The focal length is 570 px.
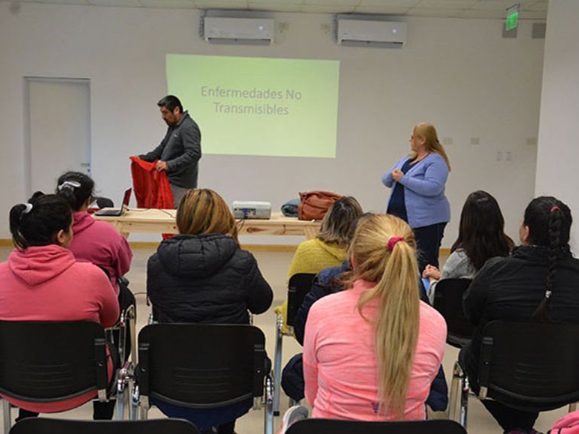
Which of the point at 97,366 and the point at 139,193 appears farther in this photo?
the point at 139,193

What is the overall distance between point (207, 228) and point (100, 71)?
17.3 ft

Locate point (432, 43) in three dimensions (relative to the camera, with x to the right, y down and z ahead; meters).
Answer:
(1.78, -2.17, 7.07)

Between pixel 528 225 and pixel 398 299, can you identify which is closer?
pixel 398 299

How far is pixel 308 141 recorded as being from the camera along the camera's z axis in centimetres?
720

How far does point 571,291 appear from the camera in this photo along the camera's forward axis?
212 cm

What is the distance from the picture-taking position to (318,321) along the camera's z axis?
153 centimetres

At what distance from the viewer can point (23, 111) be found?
6957 millimetres

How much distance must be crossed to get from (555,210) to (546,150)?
355 cm

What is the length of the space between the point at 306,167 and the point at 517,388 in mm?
5308

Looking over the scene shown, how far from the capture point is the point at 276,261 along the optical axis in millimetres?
6820

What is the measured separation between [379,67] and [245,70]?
1.68 meters

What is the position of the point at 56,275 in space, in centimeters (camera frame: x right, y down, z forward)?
(-83, 21, 203)

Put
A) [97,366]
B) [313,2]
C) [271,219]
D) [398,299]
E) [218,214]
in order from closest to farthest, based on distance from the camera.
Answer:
[398,299] < [97,366] < [218,214] < [271,219] < [313,2]

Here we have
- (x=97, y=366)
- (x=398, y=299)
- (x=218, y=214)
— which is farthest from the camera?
(x=218, y=214)

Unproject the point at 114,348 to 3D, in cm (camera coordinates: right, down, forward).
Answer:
(-73, 55, 237)

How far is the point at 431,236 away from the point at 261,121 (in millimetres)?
3380

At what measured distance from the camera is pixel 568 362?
2084mm

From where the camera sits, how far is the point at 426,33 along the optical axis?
7043 millimetres

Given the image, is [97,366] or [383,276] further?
[97,366]

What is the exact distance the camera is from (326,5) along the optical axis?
6.55 meters

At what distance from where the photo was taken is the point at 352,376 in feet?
4.82

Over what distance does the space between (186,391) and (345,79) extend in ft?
18.7
